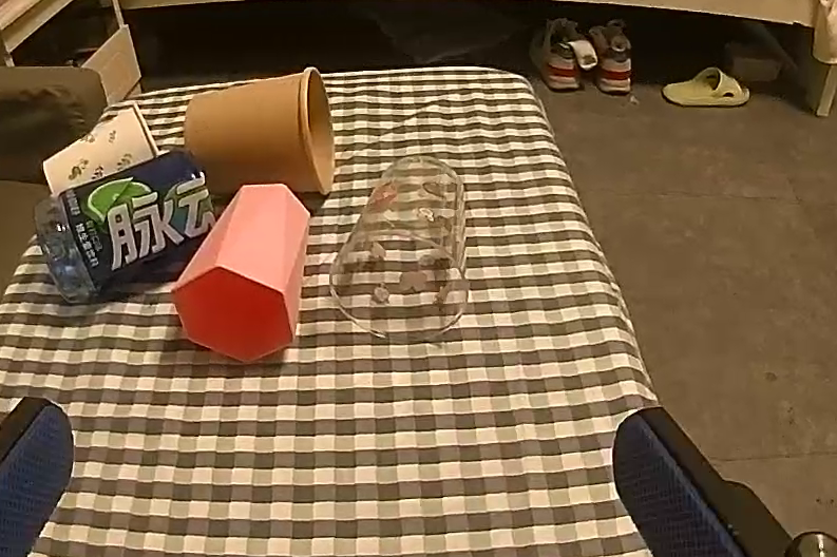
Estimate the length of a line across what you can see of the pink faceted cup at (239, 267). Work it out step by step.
Physical span ≈ 10.4 cm
Edge pixels: (228, 358), (250, 184)
Span in pixels = sqrt((250 - 228)^2 + (358 - 184)^2) = 175 px
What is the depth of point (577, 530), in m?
0.26
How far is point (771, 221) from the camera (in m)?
1.10
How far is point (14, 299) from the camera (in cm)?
39.7
